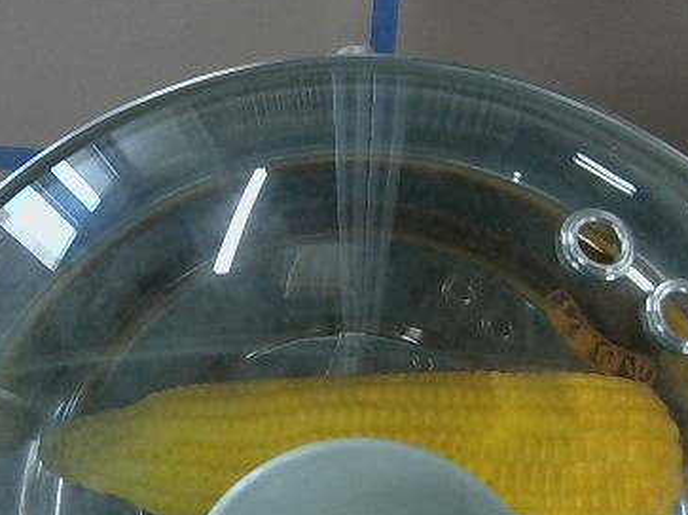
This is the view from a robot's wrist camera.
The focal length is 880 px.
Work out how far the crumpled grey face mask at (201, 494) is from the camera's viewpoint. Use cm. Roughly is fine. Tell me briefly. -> I don't see a crumpled grey face mask.
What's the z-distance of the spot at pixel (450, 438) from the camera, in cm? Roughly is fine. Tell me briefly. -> The spot at pixel (450, 438) sits about 24cm away.
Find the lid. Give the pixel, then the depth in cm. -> (249, 226), 25cm
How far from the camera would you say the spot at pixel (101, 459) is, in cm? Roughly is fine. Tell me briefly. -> About 25cm.
